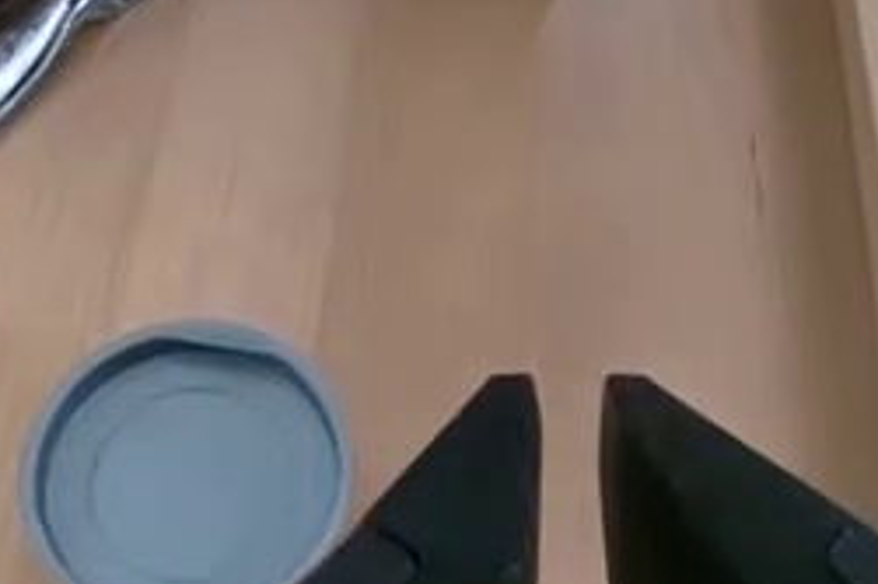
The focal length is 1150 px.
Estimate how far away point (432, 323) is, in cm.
28.2
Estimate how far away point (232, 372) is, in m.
0.240
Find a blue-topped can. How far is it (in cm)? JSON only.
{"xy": [190, 480], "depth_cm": 23.0}
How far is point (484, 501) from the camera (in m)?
0.079
